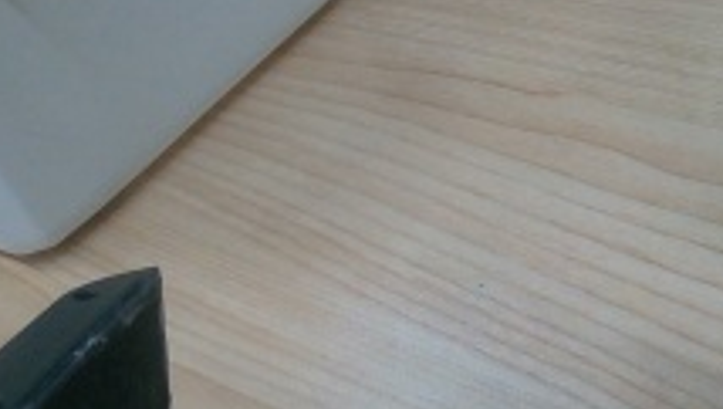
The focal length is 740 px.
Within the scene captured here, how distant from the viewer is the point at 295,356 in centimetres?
15.5

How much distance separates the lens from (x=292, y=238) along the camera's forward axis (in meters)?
0.182

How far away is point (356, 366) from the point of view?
15.0 centimetres

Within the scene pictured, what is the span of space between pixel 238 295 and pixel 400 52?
0.333 ft

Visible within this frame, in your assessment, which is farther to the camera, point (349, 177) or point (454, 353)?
point (349, 177)

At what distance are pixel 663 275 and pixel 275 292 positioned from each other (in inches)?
3.36

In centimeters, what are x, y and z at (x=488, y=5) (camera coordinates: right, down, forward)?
(4.1, -6.4, 24.5)

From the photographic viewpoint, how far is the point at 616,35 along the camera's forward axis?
218 mm

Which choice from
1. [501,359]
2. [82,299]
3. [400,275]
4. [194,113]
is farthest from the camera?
[194,113]

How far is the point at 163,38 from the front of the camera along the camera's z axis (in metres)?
0.201

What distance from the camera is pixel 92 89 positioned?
0.186m

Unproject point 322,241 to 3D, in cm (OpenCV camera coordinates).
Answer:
(-0.9, 0.9, 17.9)

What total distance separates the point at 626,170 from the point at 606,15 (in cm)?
7.1

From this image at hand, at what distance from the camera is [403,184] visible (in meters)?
0.189

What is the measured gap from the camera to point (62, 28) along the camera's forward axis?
0.573 feet

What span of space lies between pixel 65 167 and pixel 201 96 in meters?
0.048

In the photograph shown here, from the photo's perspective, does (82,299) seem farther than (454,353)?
No

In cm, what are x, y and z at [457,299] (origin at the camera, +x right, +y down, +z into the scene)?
(2.1, 2.1, 15.8)

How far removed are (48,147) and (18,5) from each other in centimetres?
3.3

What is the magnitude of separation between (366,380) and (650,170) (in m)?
0.085

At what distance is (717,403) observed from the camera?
0.128m

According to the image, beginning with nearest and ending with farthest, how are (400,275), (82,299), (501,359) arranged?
(82,299) < (501,359) < (400,275)
